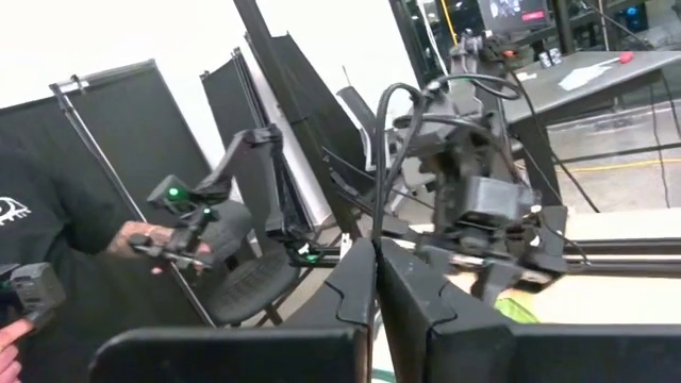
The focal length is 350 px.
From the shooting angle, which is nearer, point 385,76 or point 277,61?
point 277,61

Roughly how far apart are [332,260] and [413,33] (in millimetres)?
3535

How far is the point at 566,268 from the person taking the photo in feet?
1.89

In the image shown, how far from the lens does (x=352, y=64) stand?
12.730 feet

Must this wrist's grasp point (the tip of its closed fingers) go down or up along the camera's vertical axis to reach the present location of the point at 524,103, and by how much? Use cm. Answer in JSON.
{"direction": "up", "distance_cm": 29.3}

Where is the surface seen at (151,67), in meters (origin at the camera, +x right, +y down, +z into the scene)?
(-1.332, -0.843, 2.323)

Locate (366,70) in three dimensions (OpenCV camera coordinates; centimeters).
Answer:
(22.6, -136.7, 390.1)

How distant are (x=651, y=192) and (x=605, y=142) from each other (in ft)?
2.92

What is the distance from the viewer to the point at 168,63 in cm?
257.3

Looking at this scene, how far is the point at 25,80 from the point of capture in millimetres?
1721

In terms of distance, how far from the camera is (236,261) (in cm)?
204.7

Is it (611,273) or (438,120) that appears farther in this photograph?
(611,273)

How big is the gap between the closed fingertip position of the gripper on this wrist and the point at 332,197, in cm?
68.8

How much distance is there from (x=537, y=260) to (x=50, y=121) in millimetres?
2159

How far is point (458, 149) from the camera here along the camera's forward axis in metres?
0.36

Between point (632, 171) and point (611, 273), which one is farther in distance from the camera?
point (632, 171)

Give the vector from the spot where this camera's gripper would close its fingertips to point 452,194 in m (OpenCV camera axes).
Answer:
(0.098, -0.015, 0.243)

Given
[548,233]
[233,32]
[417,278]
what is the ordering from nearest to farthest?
1. [417,278]
2. [548,233]
3. [233,32]

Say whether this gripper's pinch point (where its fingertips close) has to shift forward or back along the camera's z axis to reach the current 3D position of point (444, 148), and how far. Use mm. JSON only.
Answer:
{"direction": "forward", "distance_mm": 246}

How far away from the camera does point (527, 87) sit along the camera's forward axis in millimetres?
1238

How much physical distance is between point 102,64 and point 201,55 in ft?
2.99

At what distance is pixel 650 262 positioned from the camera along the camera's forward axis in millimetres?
526

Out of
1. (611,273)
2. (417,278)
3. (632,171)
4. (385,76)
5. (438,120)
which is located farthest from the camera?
(385,76)

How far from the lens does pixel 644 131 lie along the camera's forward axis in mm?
2703

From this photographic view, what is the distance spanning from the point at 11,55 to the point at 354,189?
2052 mm

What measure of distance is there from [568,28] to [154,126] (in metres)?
2.33

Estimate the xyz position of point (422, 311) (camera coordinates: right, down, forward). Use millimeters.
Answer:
(14, 22, 62)
